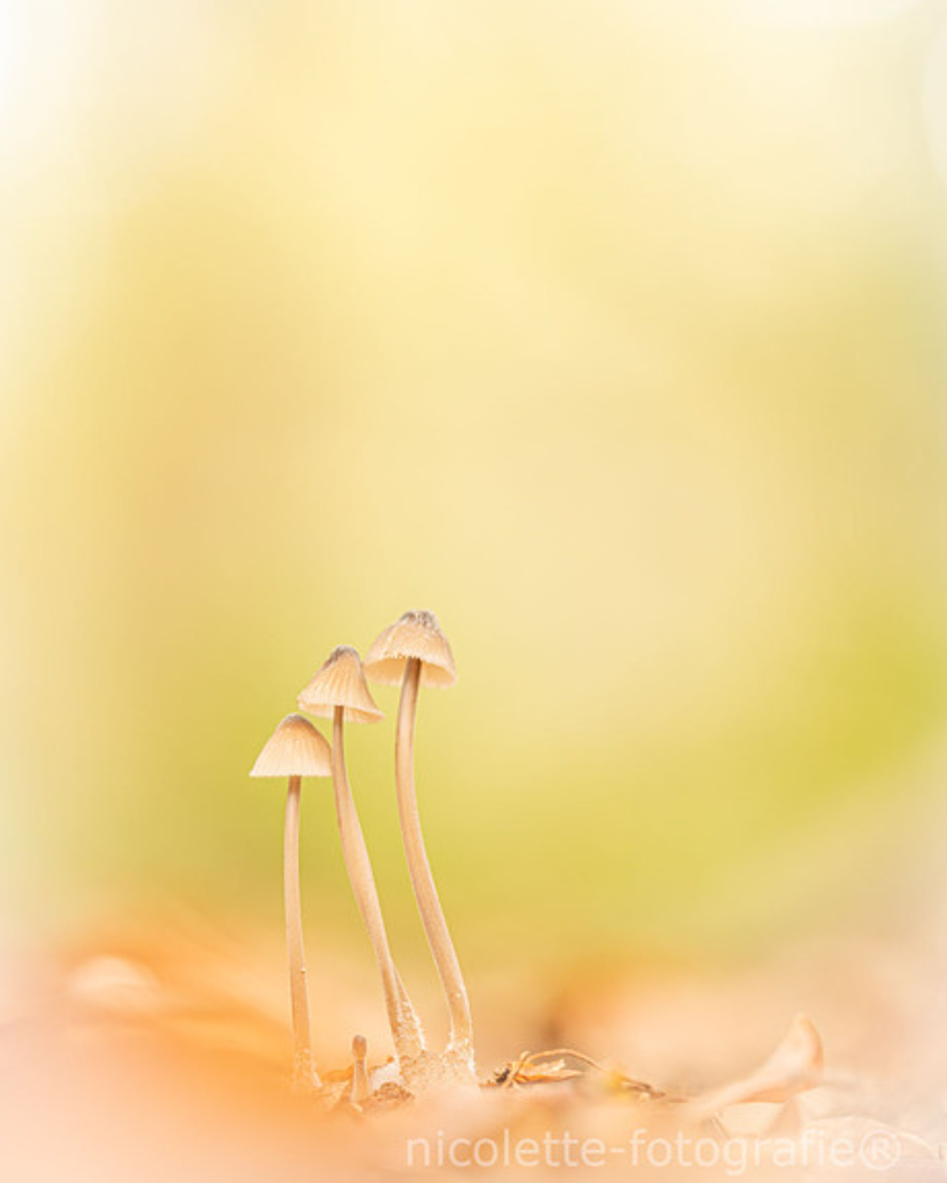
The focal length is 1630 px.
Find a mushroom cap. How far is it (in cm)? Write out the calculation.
Location: (408, 647)
Endpoints: (365, 655), (449, 651)
Apparent span = √((449 − 365)² + (655 − 651)²) = 84 px
Real span ≈ 1.1 cm
Distance from the camera = focal length × real span / apparent span = 1630 × 1.1 / 84 = 21.3 cm
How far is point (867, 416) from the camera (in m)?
0.245
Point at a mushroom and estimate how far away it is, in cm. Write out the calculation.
Location: (414, 669)
Endpoints: (406, 612), (464, 1077)
Apparent span = √((464 − 406)² + (1077 − 612)²) = 469 px
Real span ≈ 6.4 cm
Distance from the camera = focal length × real span / apparent span = 1630 × 6.4 / 469 = 22.2 cm
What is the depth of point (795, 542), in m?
0.244
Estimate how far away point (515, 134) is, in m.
0.250
